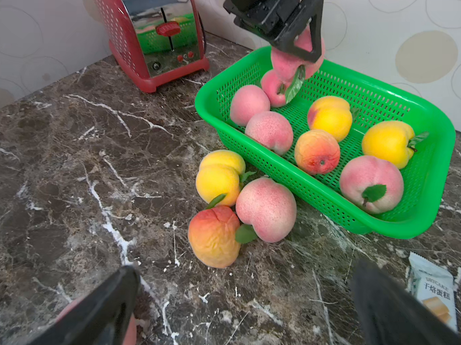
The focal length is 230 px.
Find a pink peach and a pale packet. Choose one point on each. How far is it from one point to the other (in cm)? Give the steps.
Pink peach: pixel (265, 205), depth ~ 28.8 cm
Pale packet: pixel (431, 284), depth ~ 28.8 cm
Gap across the image ~ 23.1 cm
Depth gap = 28.8 - 28.8 = 0.0 cm
Total distance = sqrt(gap across the image**2 + depth gap**2) = sqrt(23.1**2 + 0.0**2) = 23.1 cm
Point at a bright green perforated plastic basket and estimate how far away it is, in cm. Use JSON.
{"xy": [384, 102], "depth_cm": 41.3}
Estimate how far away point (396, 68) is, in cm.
51.8
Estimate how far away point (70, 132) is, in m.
0.465
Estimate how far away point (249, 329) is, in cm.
27.1
